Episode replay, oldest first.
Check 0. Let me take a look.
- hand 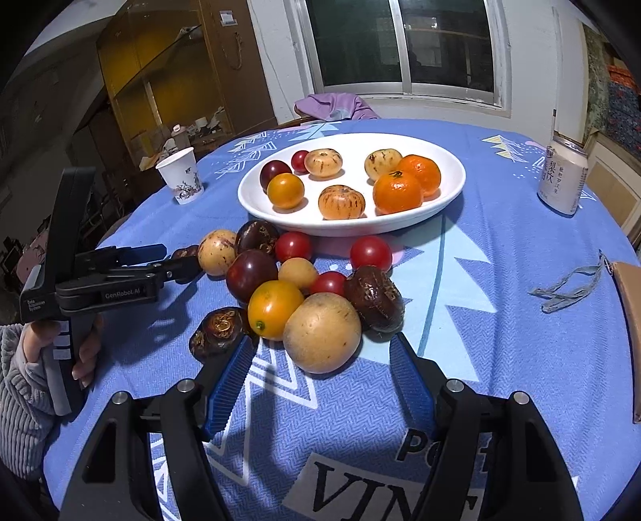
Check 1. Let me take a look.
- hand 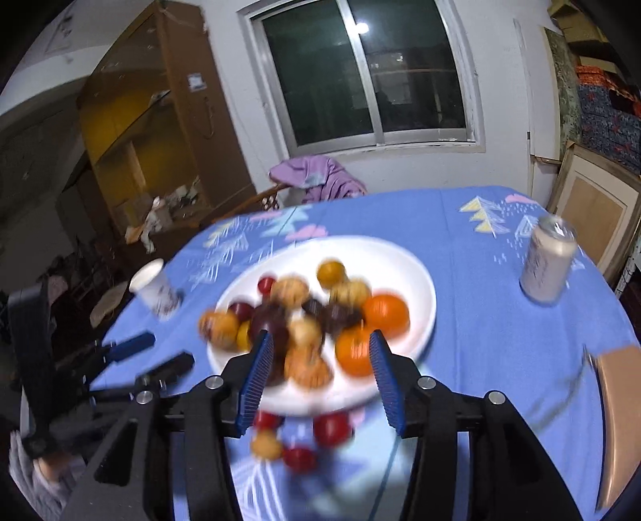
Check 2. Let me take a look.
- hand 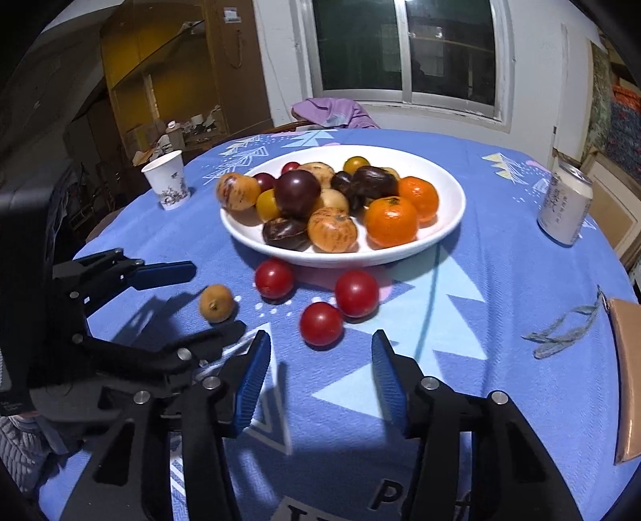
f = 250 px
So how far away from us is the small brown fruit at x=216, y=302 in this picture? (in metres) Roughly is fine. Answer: 0.16
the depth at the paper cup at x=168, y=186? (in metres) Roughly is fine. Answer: 0.31
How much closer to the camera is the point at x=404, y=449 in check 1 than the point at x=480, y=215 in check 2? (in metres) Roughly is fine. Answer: 0.09
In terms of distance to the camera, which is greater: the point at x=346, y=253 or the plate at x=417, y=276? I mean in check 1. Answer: point at x=346, y=253
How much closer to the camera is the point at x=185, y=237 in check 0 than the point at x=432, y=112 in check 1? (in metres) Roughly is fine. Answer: 0.76
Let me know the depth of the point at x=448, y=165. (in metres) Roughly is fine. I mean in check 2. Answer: 0.34
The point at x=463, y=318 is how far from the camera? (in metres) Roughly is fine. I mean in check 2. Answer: 0.15
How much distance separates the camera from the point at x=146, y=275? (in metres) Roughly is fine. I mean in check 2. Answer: 0.15
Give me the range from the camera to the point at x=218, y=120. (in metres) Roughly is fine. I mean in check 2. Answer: 1.05
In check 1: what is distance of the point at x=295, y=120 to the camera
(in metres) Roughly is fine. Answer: 1.30
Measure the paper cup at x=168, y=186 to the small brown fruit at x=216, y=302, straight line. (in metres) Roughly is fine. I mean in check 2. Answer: 0.27
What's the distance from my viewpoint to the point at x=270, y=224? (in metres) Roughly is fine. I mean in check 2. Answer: 0.20
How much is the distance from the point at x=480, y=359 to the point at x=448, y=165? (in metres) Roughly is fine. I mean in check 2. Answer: 0.34
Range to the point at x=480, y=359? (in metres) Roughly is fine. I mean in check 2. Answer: 0.13
